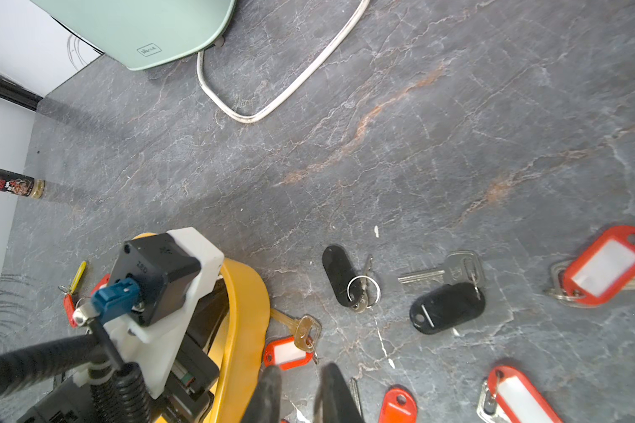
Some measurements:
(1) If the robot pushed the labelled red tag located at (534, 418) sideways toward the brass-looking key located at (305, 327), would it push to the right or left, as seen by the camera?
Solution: left
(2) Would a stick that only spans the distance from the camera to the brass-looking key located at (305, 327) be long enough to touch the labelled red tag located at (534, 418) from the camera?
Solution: yes
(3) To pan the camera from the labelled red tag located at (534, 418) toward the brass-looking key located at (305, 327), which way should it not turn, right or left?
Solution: right
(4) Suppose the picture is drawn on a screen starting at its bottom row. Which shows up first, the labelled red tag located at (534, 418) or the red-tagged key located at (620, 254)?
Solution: the labelled red tag
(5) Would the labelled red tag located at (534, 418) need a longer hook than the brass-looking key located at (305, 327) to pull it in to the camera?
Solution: no
